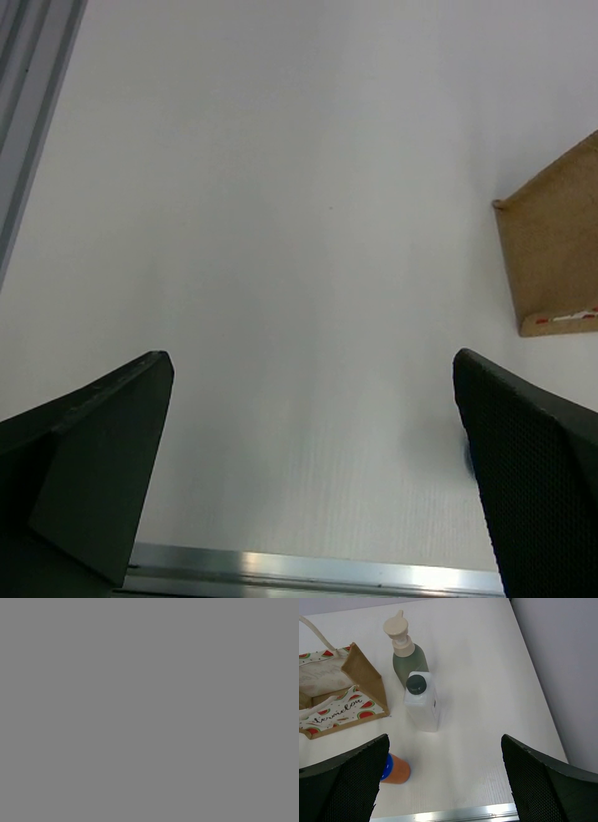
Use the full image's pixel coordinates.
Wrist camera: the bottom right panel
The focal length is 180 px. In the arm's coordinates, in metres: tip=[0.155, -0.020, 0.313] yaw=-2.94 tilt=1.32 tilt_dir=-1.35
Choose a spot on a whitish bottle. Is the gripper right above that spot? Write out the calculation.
Whitish bottle: at (422, 705)
Spot straight below the gripper: (454, 776)
Offset right in the image ≈ -0.052 m
Offset up in the image ≈ 0.106 m
Image right, in the arm's axes = (cos(yaw), sin(yaw)) = (cos(-2.94), sin(-2.94)) = (-0.980, -0.200)
Image up, in the arm's axes = (-sin(yaw), cos(yaw)) = (0.200, -0.980)
Move = offset right × image right + offset up × image up = -0.052 × (-0.980, -0.200) + 0.106 × (0.200, -0.980) = (0.072, -0.093) m
Target = tip + move = (0.155, -0.020) + (0.072, -0.093) = (0.227, -0.113) m
Length of the move = √(0.072² + (-0.093)²) = 0.118 m
Lined up (within 0.02 m)? 0.118 ≥ 0.02, so no
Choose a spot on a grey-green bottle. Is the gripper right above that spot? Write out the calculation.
Grey-green bottle: at (409, 660)
Spot straight below the gripper: (454, 776)
Offset right in the image ≈ -0.092 m
Offset up in the image ≈ 0.231 m
Image right, in the arm's axes = (cos(yaw), sin(yaw)) = (cos(-2.94), sin(-2.94)) = (-0.980, -0.200)
Image up, in the arm's axes = (-sin(yaw), cos(yaw)) = (0.200, -0.980)
Move = offset right × image right + offset up × image up = -0.092 × (-0.980, -0.200) + 0.231 × (0.200, -0.980) = (0.136, -0.208) m
Target = tip + move = (0.155, -0.020) + (0.136, -0.208) = (0.291, -0.228) m
Length of the move = √(0.136² + (-0.208)²) = 0.249 m
Lined up (within 0.02 m)? 0.249 ≥ 0.02, so no
